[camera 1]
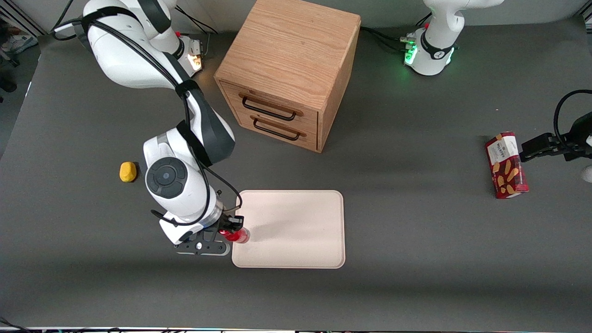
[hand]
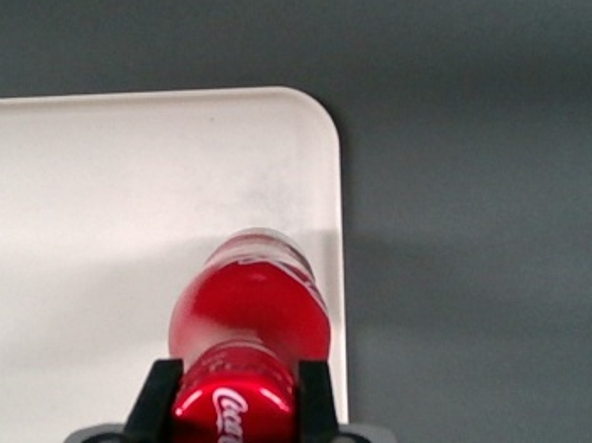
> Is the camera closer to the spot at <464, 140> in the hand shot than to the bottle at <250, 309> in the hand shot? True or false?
false
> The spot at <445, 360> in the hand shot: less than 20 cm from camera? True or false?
false
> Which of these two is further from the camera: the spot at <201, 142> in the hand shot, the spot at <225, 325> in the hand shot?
The spot at <201, 142> in the hand shot is deeper.
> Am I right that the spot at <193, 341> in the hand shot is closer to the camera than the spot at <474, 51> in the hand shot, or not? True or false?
true
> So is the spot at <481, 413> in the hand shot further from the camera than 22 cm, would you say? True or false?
true
